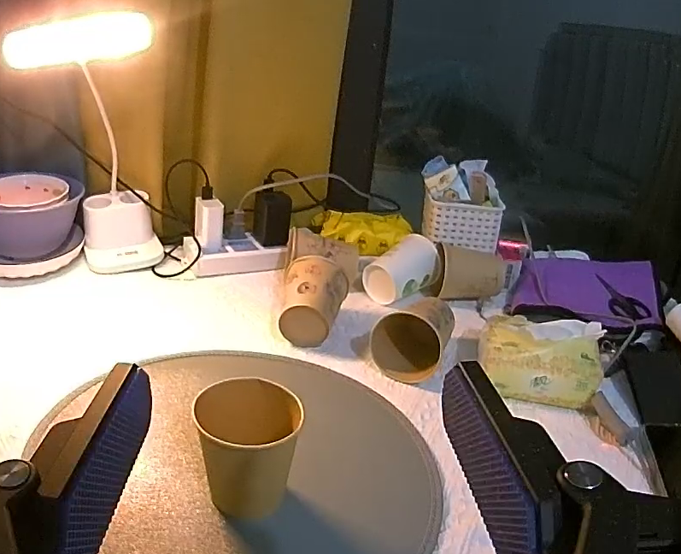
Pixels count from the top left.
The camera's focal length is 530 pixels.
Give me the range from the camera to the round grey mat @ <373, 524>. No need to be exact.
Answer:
Its depth is about 34 cm.
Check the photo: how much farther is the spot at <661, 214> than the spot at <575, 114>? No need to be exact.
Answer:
The spot at <661, 214> is 19 cm farther back.
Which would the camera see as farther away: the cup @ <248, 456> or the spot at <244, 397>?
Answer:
The spot at <244, 397> is deeper.
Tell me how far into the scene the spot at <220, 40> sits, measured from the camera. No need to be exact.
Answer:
It's about 59 cm away.
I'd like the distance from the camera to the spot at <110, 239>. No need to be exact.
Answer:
It's 64 cm away.
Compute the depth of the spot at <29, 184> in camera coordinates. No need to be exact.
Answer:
Its depth is about 62 cm.
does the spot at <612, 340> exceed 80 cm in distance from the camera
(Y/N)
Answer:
N
